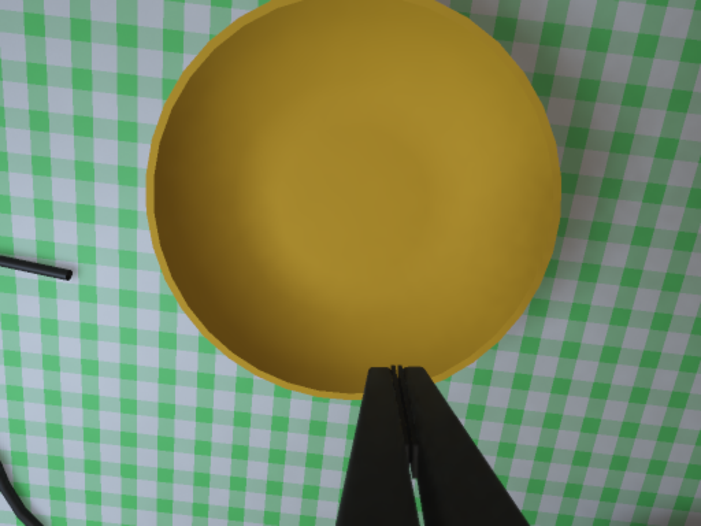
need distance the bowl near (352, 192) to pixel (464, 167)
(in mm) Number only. 48
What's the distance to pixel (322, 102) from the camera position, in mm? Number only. 193
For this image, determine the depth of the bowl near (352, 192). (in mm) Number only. 203
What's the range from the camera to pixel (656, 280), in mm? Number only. 214
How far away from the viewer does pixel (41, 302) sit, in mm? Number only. 224
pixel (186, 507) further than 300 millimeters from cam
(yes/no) No
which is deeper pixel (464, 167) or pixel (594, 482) pixel (594, 482)
